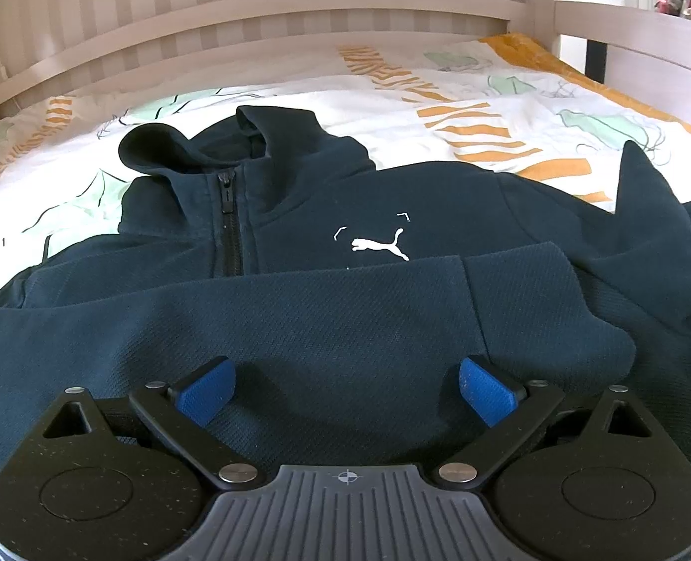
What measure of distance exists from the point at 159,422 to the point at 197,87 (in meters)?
0.755

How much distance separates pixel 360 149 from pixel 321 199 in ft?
0.211

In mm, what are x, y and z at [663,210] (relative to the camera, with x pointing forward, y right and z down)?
(142, 171, -38)

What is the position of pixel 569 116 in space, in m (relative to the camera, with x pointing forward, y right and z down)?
(0.399, 0.303, -0.223)

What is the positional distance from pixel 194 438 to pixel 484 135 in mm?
369

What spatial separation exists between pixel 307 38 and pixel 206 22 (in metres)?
0.277

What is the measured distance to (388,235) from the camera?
199mm

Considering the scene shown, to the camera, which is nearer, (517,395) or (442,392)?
(517,395)

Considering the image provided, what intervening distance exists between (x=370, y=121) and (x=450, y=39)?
72.5 cm

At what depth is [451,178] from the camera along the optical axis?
0.742 ft

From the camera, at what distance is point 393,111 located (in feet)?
1.331

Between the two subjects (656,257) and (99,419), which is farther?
(656,257)

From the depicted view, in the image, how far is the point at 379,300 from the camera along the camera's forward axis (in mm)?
153

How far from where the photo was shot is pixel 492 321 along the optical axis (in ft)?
0.466

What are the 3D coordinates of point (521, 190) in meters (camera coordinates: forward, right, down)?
(0.217, 0.114, -0.058)

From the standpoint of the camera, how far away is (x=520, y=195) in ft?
0.698

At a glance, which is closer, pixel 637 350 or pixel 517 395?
pixel 517 395

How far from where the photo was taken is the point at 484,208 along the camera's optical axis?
0.675ft

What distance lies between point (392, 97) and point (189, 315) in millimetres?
414

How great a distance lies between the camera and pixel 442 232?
0.195m

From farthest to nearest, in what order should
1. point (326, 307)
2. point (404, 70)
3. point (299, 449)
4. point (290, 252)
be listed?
1. point (404, 70)
2. point (290, 252)
3. point (326, 307)
4. point (299, 449)

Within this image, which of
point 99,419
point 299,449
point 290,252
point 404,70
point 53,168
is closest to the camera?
point 99,419

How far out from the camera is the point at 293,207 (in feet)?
0.727
